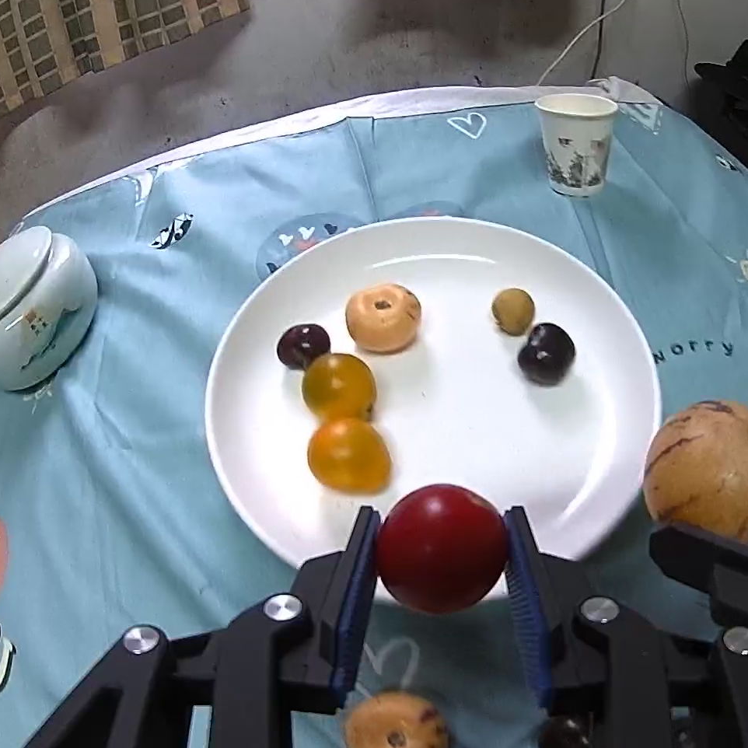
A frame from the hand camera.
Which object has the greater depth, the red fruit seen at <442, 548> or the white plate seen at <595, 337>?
white plate

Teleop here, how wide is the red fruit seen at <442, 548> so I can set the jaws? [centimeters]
3.0

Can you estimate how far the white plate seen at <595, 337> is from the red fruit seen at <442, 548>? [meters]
0.221

